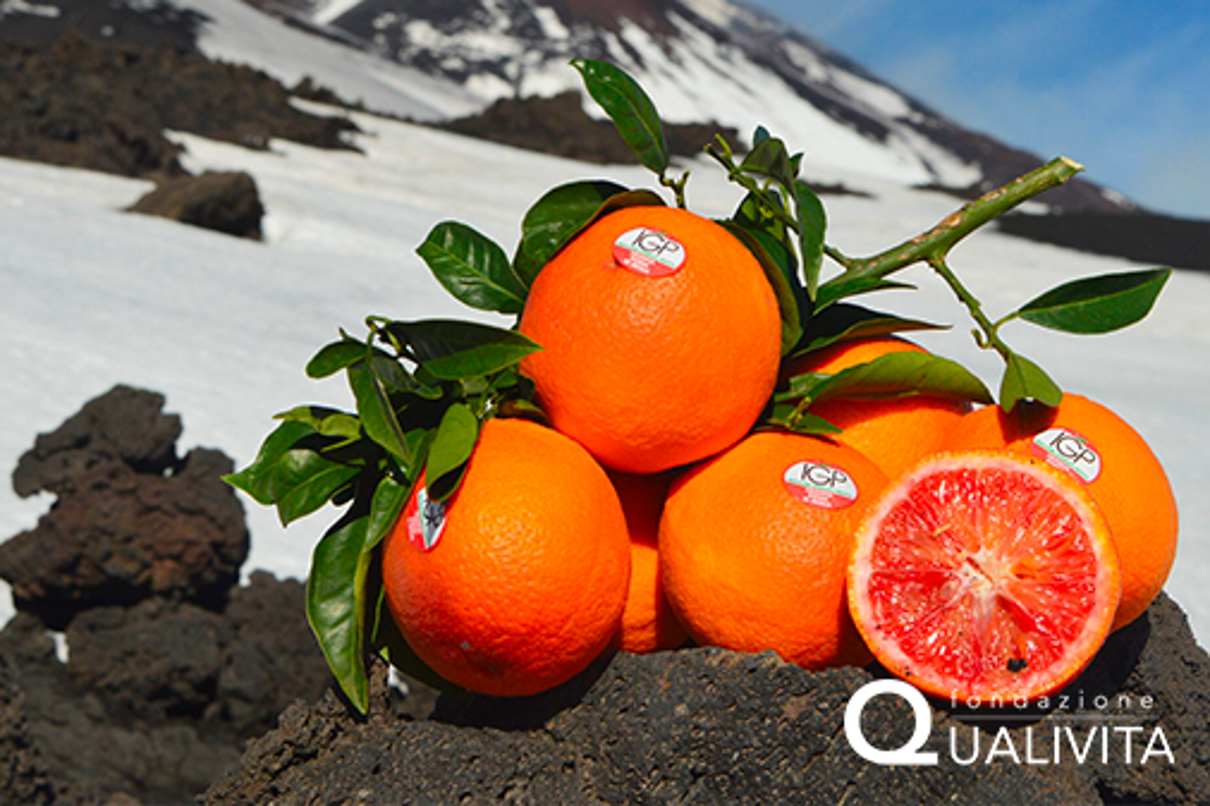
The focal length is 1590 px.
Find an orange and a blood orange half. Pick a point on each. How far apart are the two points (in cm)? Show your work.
Orange: pixel (512, 565), depth ≈ 44.4 cm
Blood orange half: pixel (984, 577), depth ≈ 45.3 cm
Gap in the image plane ≈ 13.4 cm
Depth gap = 45.3 − 44.4 = 0.9 cm
Straight-line distance = √(gap in the image plane² + depth gap²) = √(13.4² + 0.9²) = 13.4 cm
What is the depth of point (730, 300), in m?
0.46
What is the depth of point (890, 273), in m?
0.50
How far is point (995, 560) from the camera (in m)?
0.45
